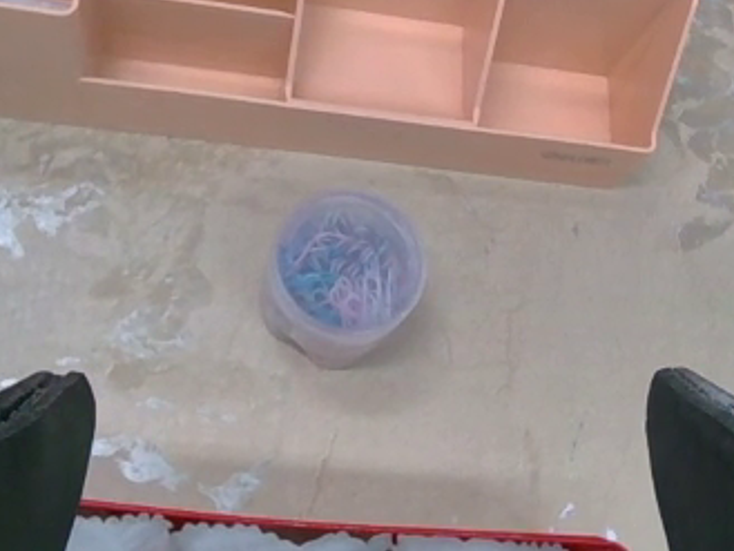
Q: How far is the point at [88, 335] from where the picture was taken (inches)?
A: 15.2 inches
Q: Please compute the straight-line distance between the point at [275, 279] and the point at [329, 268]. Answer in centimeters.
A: 2.2 centimeters
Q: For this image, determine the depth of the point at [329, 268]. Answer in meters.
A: 0.364 meters
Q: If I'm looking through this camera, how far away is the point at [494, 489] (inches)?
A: 15.7 inches
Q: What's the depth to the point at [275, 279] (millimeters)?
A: 355 millimeters
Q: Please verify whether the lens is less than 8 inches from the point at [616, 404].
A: No
